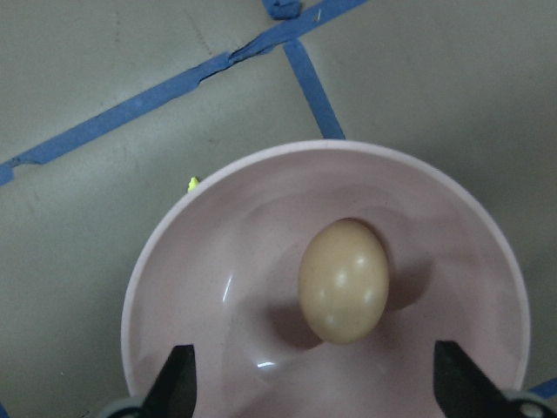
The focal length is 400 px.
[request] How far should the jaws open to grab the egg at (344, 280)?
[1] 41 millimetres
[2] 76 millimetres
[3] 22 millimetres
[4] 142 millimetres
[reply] 1
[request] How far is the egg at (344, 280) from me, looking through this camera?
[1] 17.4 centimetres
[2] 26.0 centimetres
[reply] 1
